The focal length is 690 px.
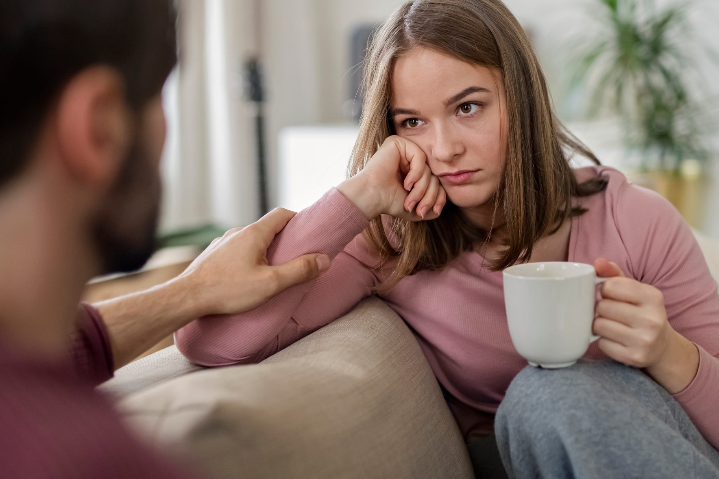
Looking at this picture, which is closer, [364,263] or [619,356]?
[619,356]

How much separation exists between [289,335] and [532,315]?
1.33 ft

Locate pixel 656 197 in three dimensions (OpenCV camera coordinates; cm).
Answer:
(47, -7, 108)

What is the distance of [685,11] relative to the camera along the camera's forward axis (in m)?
2.93

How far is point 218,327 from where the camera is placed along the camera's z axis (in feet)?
3.16

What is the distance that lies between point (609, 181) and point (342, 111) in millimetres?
3223

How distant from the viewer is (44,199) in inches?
18.5

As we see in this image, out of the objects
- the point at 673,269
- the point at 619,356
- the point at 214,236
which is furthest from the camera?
the point at 214,236

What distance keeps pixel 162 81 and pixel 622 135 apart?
2549 mm

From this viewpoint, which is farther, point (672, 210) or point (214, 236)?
point (214, 236)

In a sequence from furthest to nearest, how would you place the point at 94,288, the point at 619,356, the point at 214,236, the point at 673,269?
the point at 214,236, the point at 94,288, the point at 673,269, the point at 619,356

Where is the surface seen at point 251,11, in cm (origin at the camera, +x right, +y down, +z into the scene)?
(-60, -127, 382)

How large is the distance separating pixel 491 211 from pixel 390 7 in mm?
2969

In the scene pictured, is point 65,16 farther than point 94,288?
No

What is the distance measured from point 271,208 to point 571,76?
182 centimetres

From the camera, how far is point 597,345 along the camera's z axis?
97cm

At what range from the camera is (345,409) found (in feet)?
2.29

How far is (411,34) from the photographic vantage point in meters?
1.03

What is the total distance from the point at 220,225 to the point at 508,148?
234 centimetres

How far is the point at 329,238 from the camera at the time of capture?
3.28ft

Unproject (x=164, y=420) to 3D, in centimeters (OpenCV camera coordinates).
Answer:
(-16, 15, 57)

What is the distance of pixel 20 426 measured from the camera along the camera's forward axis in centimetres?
39

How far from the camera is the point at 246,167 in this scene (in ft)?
12.1
